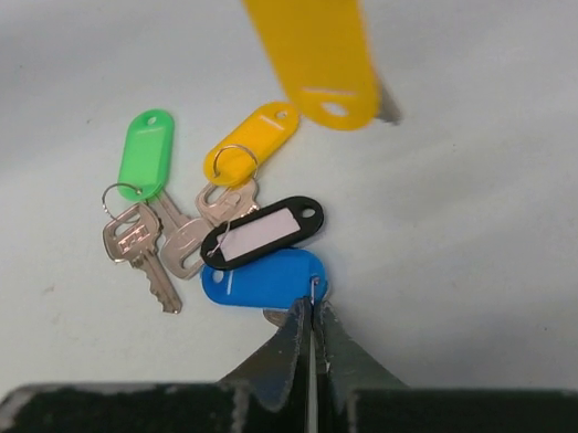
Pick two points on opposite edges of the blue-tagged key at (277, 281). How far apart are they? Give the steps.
True size ~ 4.5 cm
Edges: (208, 296), (326, 272)
Size in pixels = sqrt((326 - 208)**2 + (296 - 272)**2) = 120 px
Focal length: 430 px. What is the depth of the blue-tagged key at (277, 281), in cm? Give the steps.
Distance = focal length * true size / size in pixels = 430 * 4.5 / 120 = 16.1 cm
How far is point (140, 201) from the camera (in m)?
0.183
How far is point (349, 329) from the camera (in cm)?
15.1
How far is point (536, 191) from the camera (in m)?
0.156
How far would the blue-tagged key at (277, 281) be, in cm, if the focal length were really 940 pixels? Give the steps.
Distance = focal length * true size / size in pixels = 940 * 4.5 / 120 = 35.2 cm
